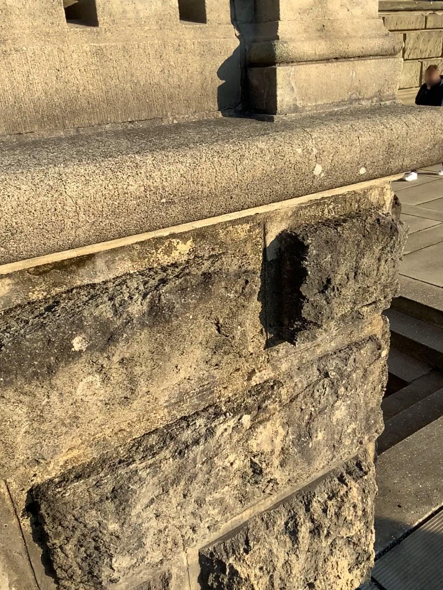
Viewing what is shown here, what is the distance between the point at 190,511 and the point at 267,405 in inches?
13.0

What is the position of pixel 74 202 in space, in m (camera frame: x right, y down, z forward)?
(-0.24, -0.15, 0.84)

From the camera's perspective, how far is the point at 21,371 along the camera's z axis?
34.2 inches

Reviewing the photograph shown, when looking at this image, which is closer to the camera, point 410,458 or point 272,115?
point 272,115

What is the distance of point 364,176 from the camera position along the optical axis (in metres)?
1.22

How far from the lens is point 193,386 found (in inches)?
50.2

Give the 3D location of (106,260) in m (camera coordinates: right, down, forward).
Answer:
(-0.24, -0.07, 1.05)

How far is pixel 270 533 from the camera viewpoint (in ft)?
5.07

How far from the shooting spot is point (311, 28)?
1181 millimetres

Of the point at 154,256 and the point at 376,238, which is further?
the point at 376,238

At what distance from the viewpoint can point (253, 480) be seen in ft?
4.60

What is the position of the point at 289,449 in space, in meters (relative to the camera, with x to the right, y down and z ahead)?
(0.19, 0.43, 1.43)

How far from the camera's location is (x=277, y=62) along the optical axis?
1148 millimetres

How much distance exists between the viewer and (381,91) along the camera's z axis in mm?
1309

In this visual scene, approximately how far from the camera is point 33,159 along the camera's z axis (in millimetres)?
900

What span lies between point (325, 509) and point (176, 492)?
0.66m

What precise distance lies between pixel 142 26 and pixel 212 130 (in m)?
0.27

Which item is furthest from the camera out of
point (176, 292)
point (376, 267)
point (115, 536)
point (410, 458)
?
point (410, 458)

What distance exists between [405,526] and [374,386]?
3.29ft

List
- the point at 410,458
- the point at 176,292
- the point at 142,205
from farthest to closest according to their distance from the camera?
1. the point at 410,458
2. the point at 176,292
3. the point at 142,205

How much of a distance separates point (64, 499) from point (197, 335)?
1.51 feet

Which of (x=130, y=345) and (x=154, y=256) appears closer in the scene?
(x=130, y=345)

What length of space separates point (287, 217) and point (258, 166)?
0.28 meters
